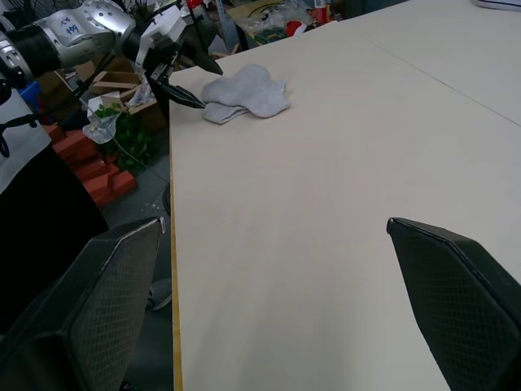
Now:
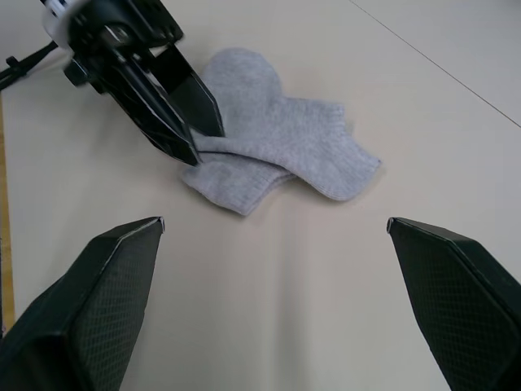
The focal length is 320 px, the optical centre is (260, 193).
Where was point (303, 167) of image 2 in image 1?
hidden
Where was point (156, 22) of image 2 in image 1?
moved
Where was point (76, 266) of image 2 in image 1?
on the gripper
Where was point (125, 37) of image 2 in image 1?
moved
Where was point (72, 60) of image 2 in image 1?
moved
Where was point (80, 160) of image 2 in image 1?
[232, 254]
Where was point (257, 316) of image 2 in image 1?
out of view
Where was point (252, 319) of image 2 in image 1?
out of view
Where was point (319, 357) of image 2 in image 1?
out of view
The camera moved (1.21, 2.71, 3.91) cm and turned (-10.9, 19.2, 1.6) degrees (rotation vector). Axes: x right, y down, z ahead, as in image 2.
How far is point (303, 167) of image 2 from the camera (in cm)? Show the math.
Same point in image 1: hidden, so can't triangulate
Depth by eye ≈ 21.4 cm
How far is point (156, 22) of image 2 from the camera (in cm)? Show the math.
Same point in image 1: it moved, so can't triangulate
Depth by eye ≈ 18.1 cm
